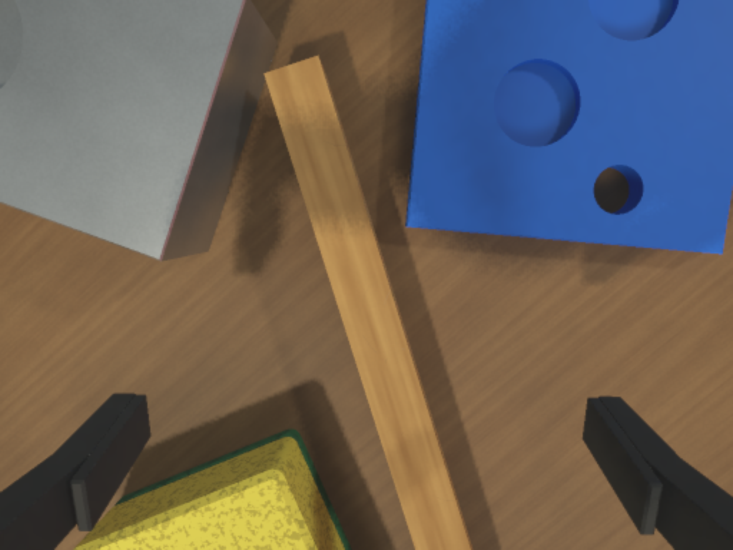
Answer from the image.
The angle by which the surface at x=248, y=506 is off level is 0°.
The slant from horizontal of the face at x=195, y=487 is 90°.
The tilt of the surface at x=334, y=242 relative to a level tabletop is 0°.
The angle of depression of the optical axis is 84°.
